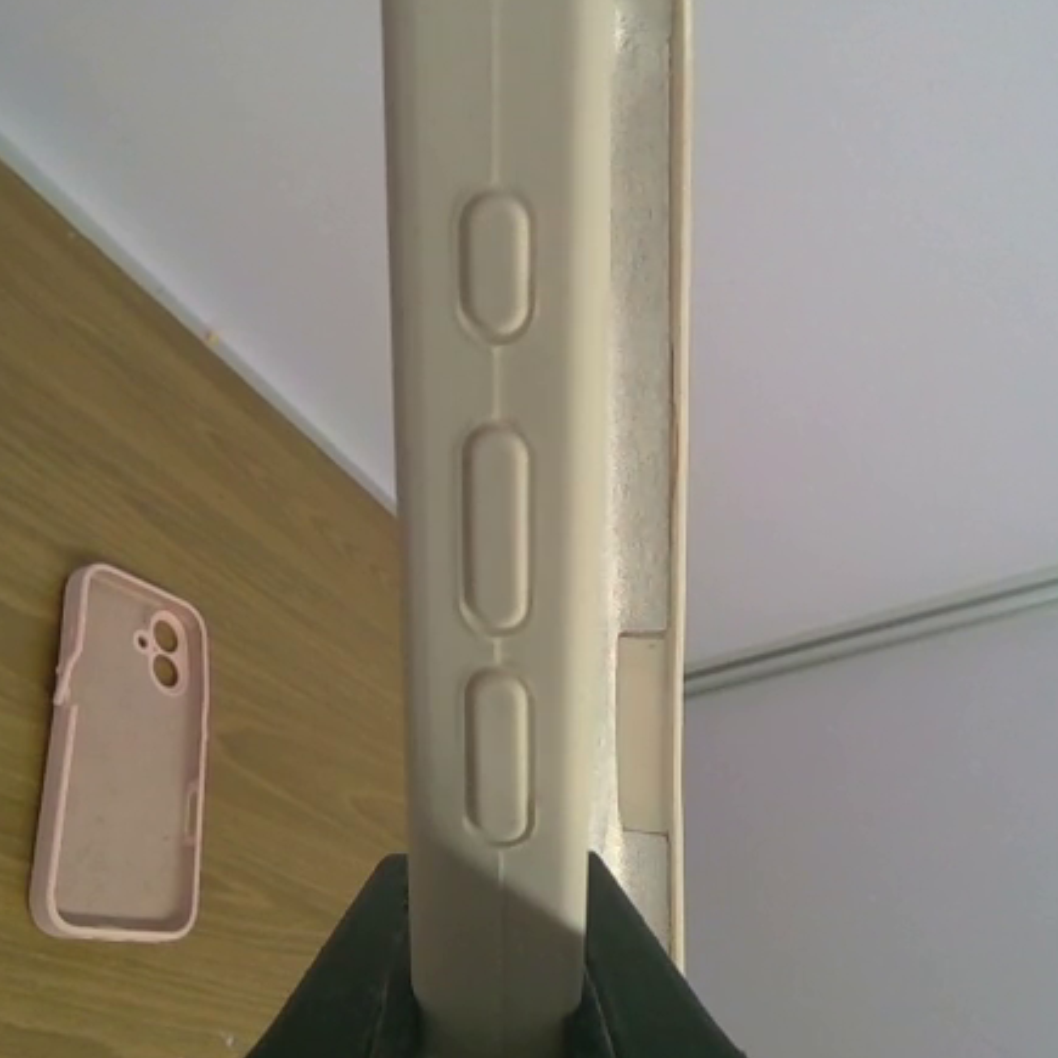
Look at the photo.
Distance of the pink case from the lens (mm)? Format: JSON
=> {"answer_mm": 378}
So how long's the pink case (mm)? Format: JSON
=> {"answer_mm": 152}
